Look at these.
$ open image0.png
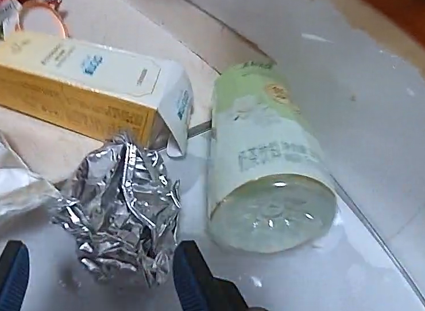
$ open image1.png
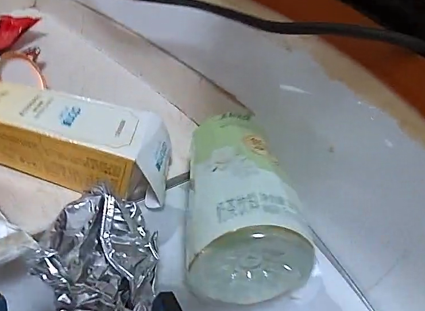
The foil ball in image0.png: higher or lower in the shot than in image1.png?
Higher.
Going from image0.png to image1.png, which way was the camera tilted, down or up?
Up.
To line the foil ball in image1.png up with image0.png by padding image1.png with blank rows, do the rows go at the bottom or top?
Bottom.
